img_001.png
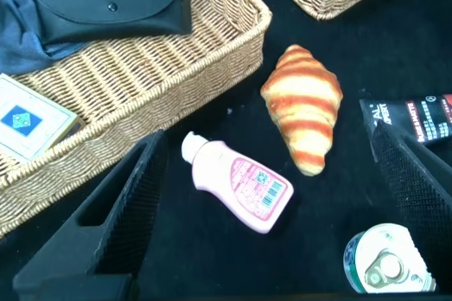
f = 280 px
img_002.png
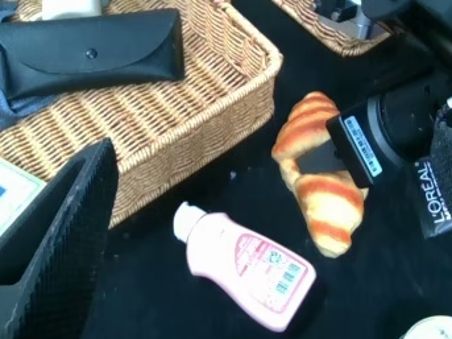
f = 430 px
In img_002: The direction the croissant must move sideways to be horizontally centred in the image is left.
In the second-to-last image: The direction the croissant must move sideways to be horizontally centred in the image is left.
